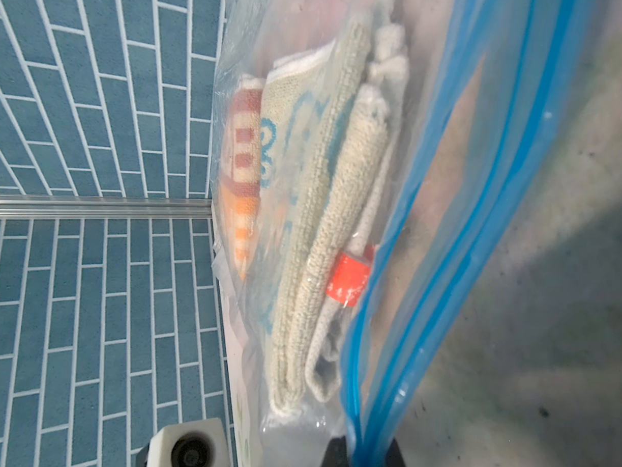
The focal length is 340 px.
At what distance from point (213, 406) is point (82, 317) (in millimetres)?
293

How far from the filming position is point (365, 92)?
0.116m

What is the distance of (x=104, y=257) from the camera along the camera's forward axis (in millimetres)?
773

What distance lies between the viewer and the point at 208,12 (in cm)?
52.4

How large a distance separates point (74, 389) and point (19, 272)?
237 millimetres

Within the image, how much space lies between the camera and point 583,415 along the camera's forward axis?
0.069m

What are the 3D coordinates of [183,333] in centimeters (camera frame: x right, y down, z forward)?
(-25.6, 19.5, 73.8)

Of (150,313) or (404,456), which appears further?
(150,313)

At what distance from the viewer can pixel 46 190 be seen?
30.31 inches

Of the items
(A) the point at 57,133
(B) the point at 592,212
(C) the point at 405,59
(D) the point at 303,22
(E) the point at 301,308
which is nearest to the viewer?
(B) the point at 592,212

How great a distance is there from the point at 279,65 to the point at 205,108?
0.512 metres

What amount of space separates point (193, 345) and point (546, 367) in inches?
29.20

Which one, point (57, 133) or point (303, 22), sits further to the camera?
point (57, 133)

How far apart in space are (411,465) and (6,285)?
82.3 cm

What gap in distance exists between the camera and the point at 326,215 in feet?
0.423

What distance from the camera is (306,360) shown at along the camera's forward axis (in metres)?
0.152

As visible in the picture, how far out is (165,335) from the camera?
72.7 centimetres

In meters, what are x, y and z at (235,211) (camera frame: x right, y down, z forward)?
(-0.059, -0.015, 0.292)

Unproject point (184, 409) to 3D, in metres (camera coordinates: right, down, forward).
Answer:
(-0.235, 0.313, 0.672)

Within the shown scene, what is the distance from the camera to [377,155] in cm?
11.5

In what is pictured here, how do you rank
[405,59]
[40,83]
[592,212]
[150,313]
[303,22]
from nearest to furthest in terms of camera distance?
[592,212] < [405,59] < [303,22] < [40,83] < [150,313]

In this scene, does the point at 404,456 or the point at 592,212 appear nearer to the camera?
the point at 592,212

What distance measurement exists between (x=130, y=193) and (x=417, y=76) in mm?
832
